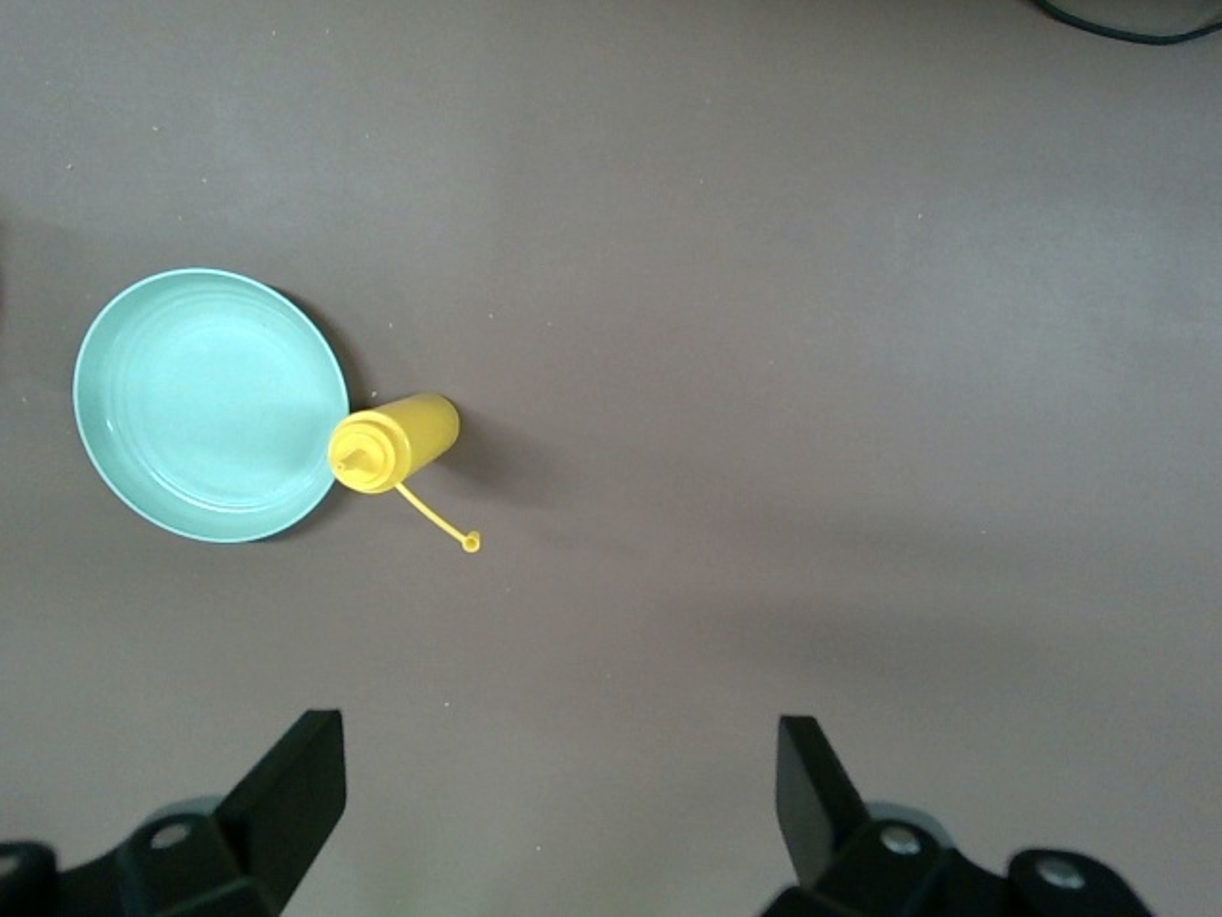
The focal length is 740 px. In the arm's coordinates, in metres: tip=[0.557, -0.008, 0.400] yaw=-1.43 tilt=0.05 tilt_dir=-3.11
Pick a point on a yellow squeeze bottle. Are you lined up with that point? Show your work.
Yellow squeeze bottle: pixel (384, 444)
Spot straight below the gripper: (599, 454)
Offset right in the picture ≈ -0.115 m
Offset up in the picture ≈ 0.029 m
Picture right, in the arm's axes = (cos(yaw), sin(yaw)) = (cos(-1.43), sin(-1.43)) = (0.140, -0.990)
Picture up, in the arm's axes = (-sin(yaw), cos(yaw)) = (0.990, 0.140)
Move = offset right × picture right + offset up × picture up = -0.115 × (0.140, -0.990) + 0.029 × (0.990, 0.140) = (0.013, 0.118) m
Goal = tip + move = (0.557, -0.008) + (0.013, 0.118) = (0.570, 0.110) m
Length of the move = √(0.013² + 0.118²) = 0.119 m
Lined up (within 0.02 m)? 0.119 ≥ 0.02, so no
